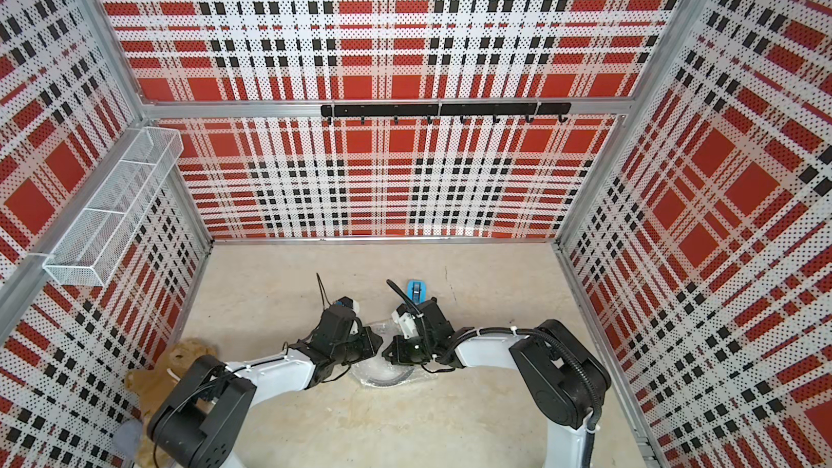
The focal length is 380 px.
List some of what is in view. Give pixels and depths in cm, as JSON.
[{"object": "blue tape dispenser", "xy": [416, 291], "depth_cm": 104.6}]
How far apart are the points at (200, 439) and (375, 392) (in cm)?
51.1
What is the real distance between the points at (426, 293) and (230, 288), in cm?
57.9
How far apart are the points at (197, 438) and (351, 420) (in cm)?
46.7
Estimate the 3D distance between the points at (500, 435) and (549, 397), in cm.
38.2
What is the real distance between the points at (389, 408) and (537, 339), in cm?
43.2
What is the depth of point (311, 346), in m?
0.736
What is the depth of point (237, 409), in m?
0.463
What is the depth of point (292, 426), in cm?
86.2
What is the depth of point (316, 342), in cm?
73.1
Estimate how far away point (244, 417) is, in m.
0.488
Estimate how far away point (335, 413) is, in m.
0.883
